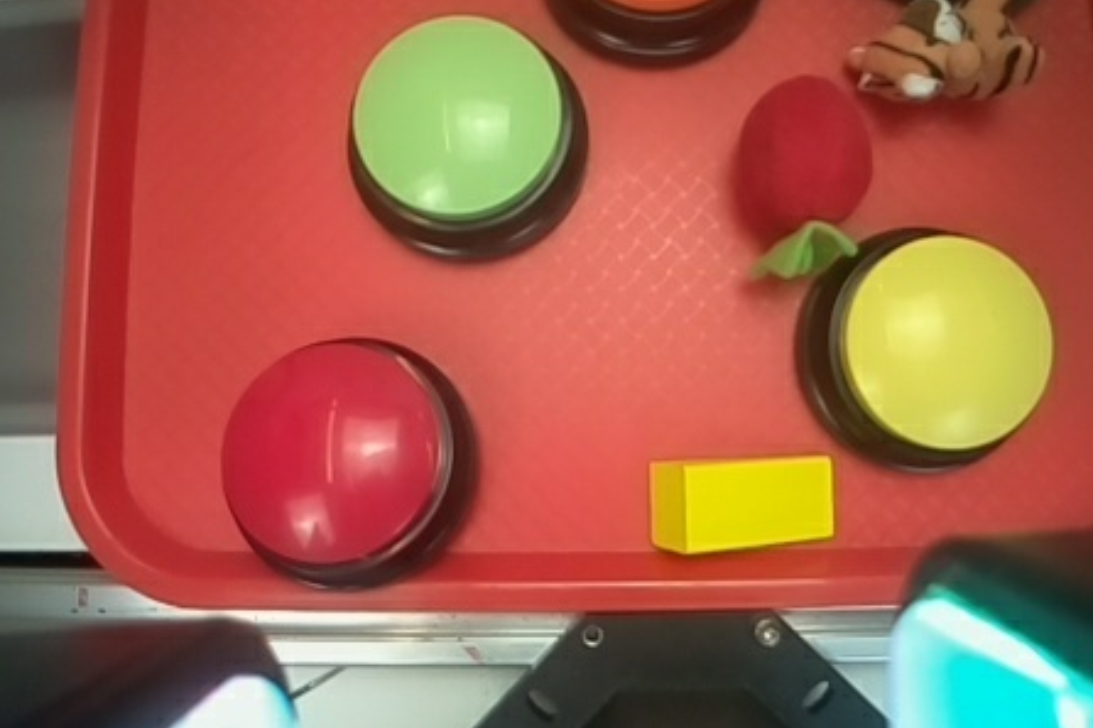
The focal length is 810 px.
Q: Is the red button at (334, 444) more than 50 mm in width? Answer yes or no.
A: Yes
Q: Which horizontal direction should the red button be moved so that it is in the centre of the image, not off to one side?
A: Right
